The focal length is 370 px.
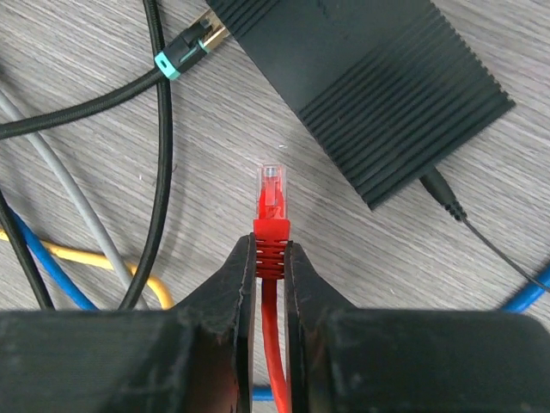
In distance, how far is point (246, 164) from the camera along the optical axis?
185 mm

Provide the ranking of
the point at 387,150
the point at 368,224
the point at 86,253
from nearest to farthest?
1. the point at 387,150
2. the point at 368,224
3. the point at 86,253

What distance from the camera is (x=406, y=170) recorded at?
148 mm

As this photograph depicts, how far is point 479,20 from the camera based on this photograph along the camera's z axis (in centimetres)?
15.6

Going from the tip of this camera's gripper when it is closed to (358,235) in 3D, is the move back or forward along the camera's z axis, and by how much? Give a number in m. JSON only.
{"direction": "forward", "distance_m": 0.029}

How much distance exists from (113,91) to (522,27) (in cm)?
18.8

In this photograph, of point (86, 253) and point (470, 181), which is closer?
point (470, 181)

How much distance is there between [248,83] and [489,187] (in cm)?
12.1

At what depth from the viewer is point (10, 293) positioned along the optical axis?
0.23m

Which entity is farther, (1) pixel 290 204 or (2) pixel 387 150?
(1) pixel 290 204

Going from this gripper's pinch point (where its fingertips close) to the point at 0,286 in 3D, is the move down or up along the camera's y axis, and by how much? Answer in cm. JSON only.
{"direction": "down", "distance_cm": 3.2}

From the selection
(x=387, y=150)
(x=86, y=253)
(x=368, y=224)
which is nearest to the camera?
(x=387, y=150)

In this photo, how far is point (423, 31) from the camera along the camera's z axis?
0.14 m

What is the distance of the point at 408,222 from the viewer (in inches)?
6.81

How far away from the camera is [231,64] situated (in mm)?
180

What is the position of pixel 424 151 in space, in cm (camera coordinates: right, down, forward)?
(5.9, -2.2, 14.5)

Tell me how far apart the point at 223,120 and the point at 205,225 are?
0.178 feet

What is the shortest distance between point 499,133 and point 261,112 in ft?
0.35

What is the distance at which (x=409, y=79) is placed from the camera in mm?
142

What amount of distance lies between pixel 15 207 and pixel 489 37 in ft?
0.85

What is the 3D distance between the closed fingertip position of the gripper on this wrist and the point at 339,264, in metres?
0.05

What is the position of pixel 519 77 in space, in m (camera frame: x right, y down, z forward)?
(0.104, -0.055, 0.156)

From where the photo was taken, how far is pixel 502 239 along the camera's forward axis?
6.52 inches

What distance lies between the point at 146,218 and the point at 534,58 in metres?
0.20

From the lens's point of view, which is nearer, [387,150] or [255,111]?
[387,150]

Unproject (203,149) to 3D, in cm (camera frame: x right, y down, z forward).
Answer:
(-3.6, -2.9, 18.9)

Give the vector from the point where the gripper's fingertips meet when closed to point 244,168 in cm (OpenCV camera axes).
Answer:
(-1.4, -3.6, 3.6)
